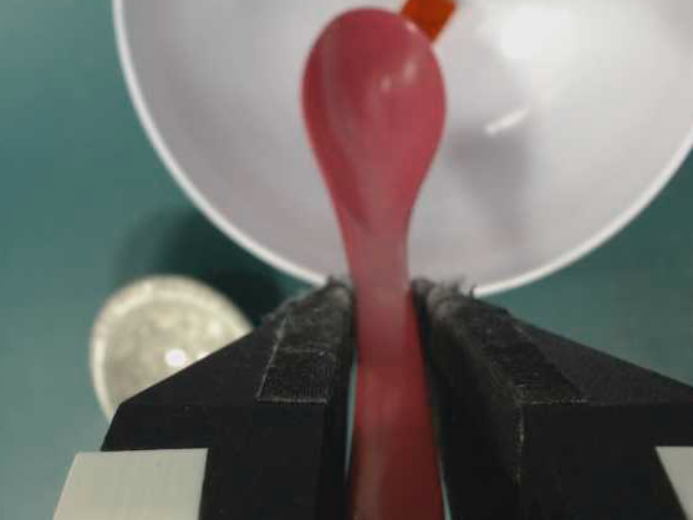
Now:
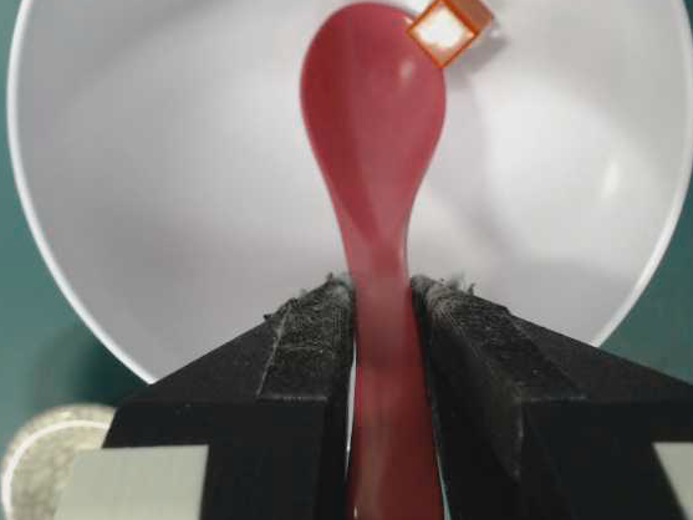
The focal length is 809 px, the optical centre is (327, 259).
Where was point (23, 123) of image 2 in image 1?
out of view
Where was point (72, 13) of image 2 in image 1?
out of view
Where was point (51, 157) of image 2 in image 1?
[150, 29]
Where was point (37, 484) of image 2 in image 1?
[124, 354]
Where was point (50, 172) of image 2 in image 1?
[149, 43]
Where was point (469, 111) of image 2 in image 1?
out of view
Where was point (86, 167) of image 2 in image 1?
[179, 42]
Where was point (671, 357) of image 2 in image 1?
out of view
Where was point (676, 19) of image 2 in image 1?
out of view
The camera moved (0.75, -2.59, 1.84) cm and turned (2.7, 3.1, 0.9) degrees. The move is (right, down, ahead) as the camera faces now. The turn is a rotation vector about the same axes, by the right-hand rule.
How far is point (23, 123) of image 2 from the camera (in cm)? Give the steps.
In image 1: out of view, so can't triangulate
Depth by eye ≈ 19.5 cm
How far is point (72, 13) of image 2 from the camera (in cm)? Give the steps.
In image 1: out of view, so can't triangulate
Depth by eye ≈ 19.7 cm
